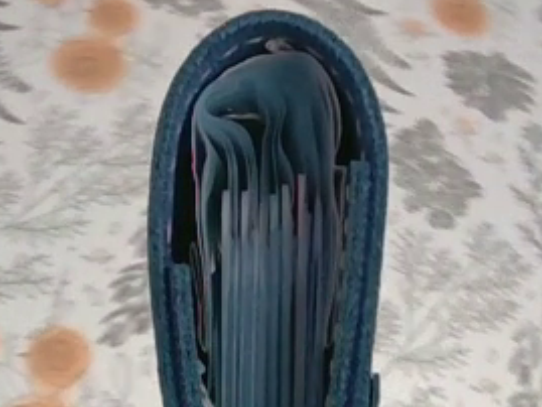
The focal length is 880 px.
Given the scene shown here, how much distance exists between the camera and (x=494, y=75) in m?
0.561

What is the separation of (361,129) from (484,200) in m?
0.443

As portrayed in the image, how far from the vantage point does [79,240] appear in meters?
0.429

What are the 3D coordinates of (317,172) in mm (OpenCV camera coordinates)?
(4, -3, 76)

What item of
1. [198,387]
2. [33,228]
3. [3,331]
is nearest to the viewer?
[198,387]

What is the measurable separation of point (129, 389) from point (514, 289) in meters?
0.216

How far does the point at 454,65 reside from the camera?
21.89 inches

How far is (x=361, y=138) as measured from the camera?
7.5 cm

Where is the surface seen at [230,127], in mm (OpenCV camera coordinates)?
(-4, -7, 76)

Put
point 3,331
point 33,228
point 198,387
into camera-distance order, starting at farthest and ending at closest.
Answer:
1. point 33,228
2. point 3,331
3. point 198,387

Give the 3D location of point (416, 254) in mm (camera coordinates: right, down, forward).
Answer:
(78, 28, 473)

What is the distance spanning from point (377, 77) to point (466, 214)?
0.102 metres

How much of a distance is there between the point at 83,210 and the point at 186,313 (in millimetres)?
376

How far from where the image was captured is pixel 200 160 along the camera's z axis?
0.075m

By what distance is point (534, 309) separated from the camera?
1.551 ft

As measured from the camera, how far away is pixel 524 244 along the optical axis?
0.494m

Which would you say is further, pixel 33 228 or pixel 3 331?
pixel 33 228

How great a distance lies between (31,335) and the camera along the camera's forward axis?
1.308 feet

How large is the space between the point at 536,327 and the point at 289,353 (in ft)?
1.378

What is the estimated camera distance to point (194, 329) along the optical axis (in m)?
0.074
